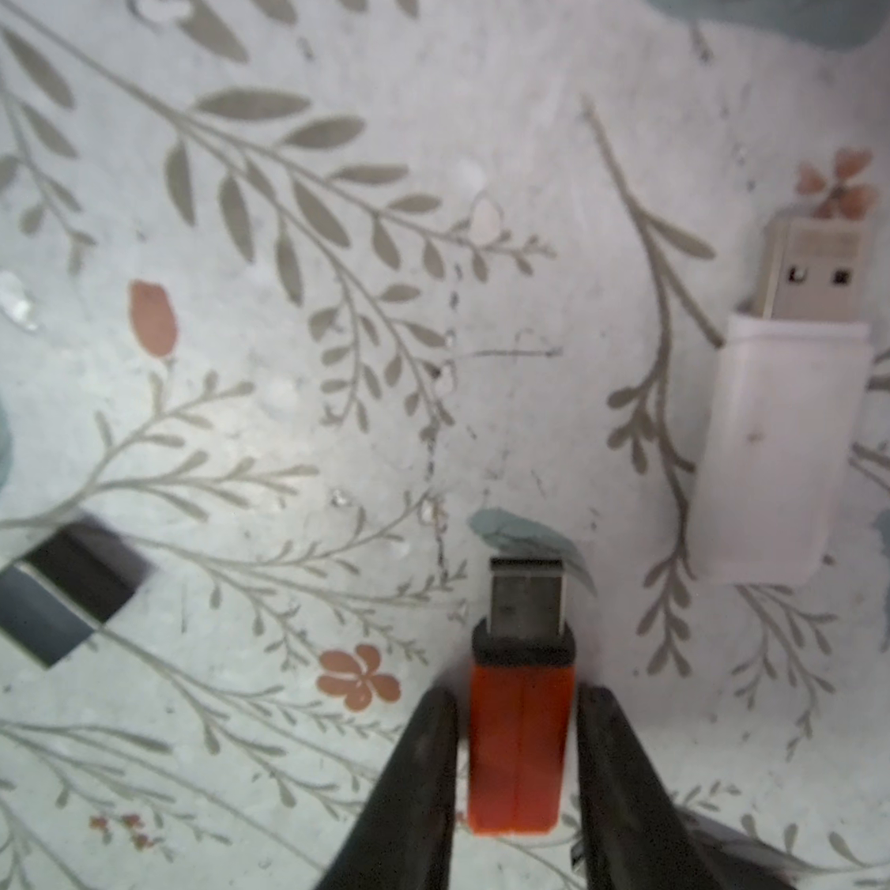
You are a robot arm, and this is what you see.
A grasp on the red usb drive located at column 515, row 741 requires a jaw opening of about 0.7 inches.
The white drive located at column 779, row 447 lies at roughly 2.9 inches from the camera.
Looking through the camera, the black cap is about 3.1 inches away.
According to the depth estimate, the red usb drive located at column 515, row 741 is 3.6 inches from the camera.
